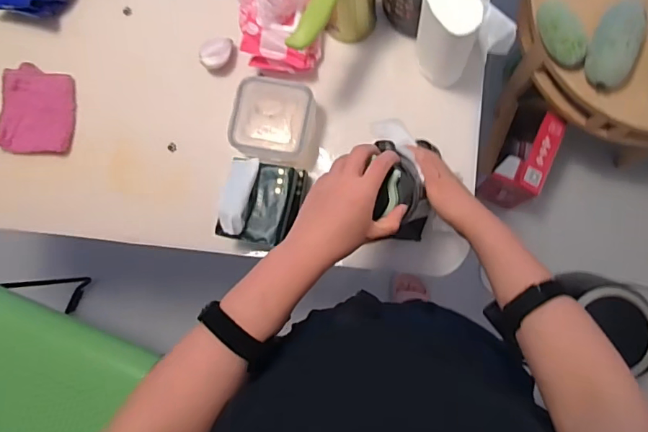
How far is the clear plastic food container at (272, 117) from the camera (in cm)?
70.2
